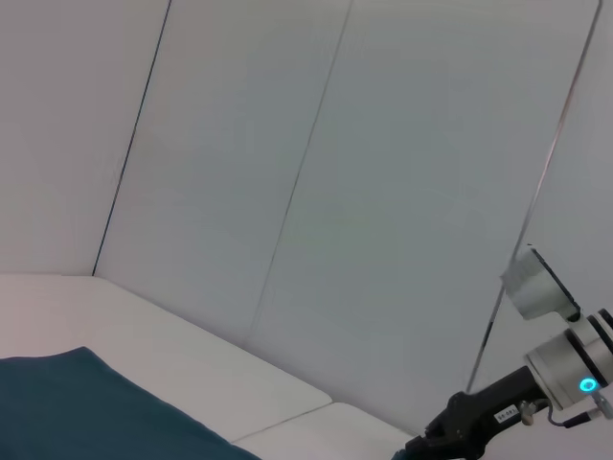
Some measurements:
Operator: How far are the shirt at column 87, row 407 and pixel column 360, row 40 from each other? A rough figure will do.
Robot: 69 cm
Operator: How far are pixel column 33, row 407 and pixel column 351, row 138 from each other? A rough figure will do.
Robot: 61 cm
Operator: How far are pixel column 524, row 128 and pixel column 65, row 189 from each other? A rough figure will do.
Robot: 78 cm
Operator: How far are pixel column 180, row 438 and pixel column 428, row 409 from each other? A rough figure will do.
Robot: 40 cm
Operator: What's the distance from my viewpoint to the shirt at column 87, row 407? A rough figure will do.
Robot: 63 cm
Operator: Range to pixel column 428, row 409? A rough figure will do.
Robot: 87 cm
